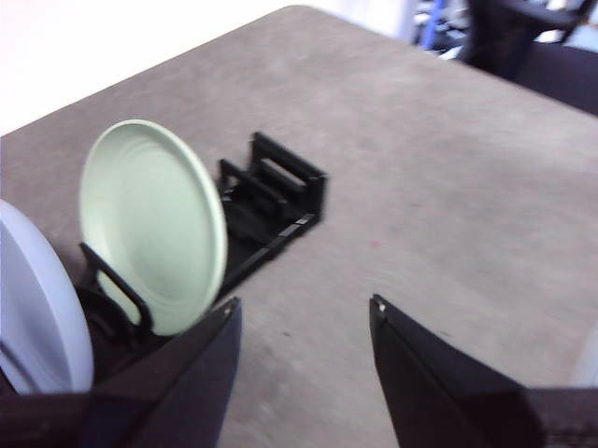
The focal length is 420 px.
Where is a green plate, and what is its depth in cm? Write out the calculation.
Location: (150, 207)
Opposite edges: (96, 141), (214, 295)
Size in the image = √((214 - 96)² + (295 - 141)²) = 194 px
True size ≈ 18.8 cm
Distance = focal length · true size / size in the image = 420 · 18.8 / 194 = 40.7 cm
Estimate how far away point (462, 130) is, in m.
0.677
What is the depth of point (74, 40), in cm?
63.0
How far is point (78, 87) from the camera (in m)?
0.672
